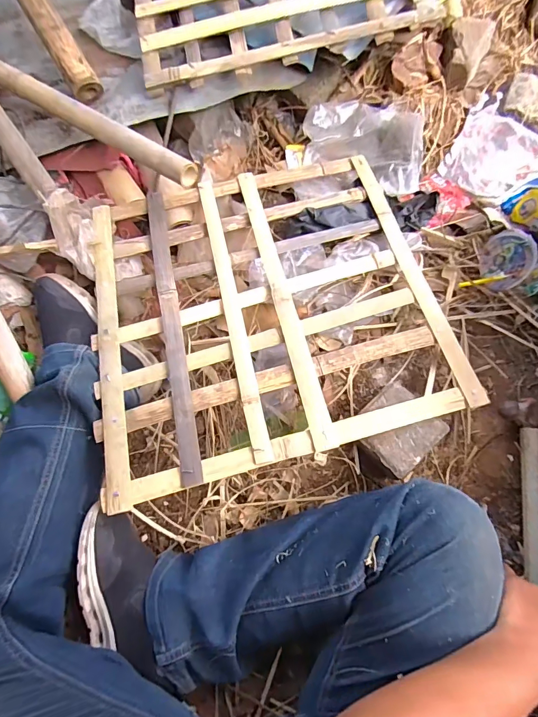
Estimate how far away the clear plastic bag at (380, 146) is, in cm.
75.8
